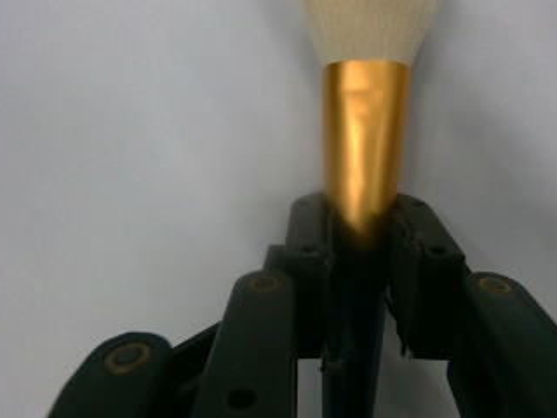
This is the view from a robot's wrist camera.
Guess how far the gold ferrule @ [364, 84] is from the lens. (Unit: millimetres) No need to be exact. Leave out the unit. 81
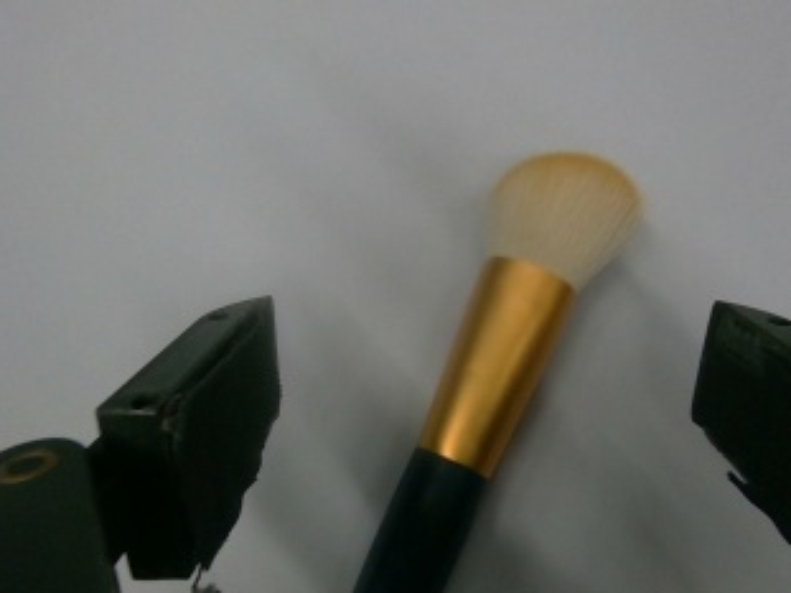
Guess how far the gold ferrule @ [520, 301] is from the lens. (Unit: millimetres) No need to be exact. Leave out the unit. 121
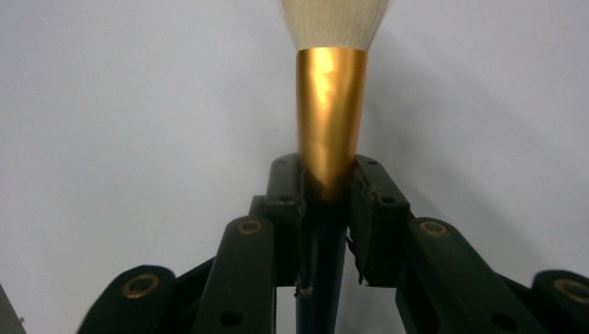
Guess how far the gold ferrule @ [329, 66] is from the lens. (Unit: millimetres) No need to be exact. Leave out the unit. 79
